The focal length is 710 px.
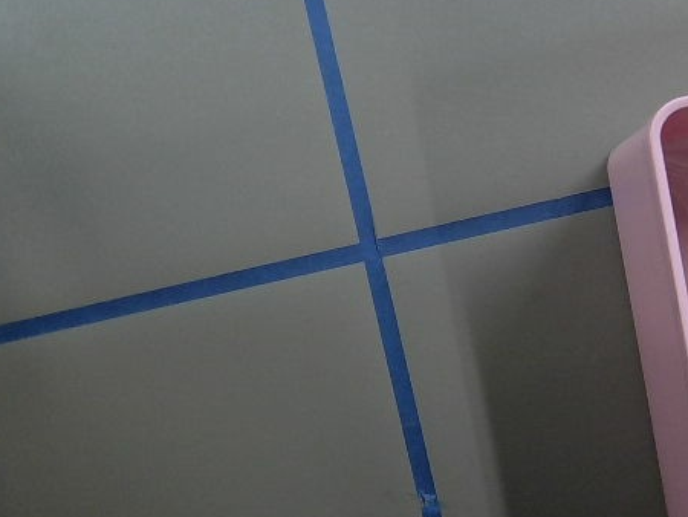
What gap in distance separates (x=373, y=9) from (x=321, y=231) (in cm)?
11.8

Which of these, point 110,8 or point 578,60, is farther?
point 110,8

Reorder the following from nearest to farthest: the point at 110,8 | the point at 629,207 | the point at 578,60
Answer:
the point at 629,207 < the point at 578,60 < the point at 110,8

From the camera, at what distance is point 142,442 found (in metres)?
0.393

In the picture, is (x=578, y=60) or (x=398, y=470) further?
(x=398, y=470)

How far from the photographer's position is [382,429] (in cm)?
37.8

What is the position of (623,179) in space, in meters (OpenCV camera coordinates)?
(0.127, -0.036, 0.315)

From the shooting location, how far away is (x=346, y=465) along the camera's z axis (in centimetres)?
38.2

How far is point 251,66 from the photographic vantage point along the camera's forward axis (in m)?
0.371

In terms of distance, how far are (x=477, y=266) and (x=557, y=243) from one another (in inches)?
1.68

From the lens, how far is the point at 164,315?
1.268 feet

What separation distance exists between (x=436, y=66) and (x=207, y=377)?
0.203 metres

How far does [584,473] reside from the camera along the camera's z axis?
36.8 centimetres

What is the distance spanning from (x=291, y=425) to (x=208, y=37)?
0.684 ft

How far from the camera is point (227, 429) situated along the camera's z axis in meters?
0.388

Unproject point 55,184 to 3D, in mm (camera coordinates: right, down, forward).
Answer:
(-152, -40, 388)

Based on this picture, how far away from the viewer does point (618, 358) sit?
361mm

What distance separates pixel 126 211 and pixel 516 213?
20.5 centimetres

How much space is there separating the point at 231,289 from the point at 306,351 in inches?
2.01

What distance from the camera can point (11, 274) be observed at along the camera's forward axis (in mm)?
394

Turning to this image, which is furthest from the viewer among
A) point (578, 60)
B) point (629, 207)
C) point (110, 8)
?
point (110, 8)

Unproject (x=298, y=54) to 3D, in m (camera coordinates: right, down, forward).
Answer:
(-0.023, -0.106, 0.368)

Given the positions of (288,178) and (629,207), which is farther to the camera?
(288,178)
